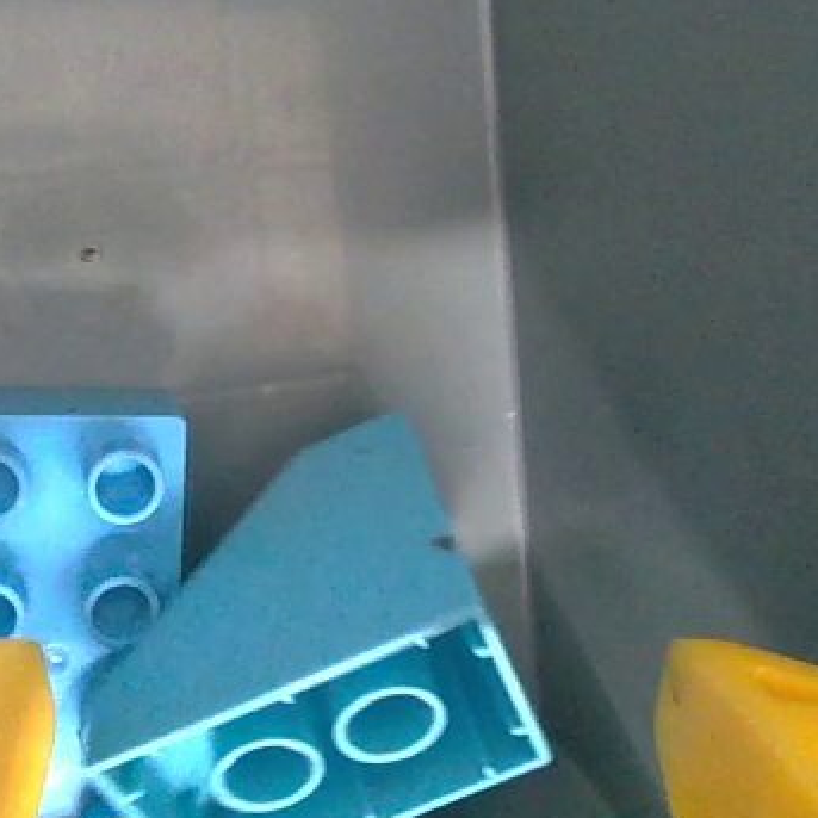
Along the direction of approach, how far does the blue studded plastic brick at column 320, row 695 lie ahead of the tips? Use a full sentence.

Counting only the direction the gripper points, the blue studded plastic brick at column 320, row 695 is ahead of the jaw tips by 0.5 inches.

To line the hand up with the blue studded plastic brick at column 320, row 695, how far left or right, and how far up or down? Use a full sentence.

The horizontal and vertical correction to target the blue studded plastic brick at column 320, row 695 is 0.2 inches to the left and 0.6 inches down.

